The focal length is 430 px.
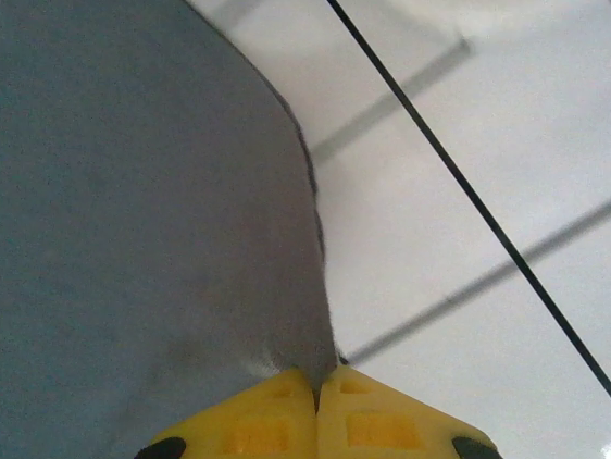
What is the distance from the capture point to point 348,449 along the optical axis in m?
0.060

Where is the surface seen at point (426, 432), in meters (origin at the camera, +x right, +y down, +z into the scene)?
(0.018, 0.031, 0.064)

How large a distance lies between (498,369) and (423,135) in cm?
11.7

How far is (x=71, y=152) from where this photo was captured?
23.8 cm

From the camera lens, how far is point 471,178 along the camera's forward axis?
0.675 feet

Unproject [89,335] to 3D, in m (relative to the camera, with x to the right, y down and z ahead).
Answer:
(-0.119, 0.059, 0.236)

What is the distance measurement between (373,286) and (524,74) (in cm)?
12.4

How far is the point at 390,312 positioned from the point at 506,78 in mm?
125

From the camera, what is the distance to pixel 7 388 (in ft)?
0.743

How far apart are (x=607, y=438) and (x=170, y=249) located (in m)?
0.229

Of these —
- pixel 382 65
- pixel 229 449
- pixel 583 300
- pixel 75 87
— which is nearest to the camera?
pixel 229 449

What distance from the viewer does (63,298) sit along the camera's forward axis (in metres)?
0.233

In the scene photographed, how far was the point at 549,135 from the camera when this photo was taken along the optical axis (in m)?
0.197

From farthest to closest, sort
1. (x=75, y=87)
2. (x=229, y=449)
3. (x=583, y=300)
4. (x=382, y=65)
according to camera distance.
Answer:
(x=75, y=87)
(x=382, y=65)
(x=583, y=300)
(x=229, y=449)

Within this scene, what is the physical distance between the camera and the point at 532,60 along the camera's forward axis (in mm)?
200

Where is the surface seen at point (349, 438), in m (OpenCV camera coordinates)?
(0.007, 0.034, 0.069)

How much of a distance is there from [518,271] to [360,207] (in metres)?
0.080

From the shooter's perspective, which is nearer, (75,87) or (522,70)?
(522,70)

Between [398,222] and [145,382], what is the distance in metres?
0.167

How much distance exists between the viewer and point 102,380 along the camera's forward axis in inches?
9.41

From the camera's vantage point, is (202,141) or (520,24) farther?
(202,141)

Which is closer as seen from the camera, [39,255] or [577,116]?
[577,116]

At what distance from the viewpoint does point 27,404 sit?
0.230 metres
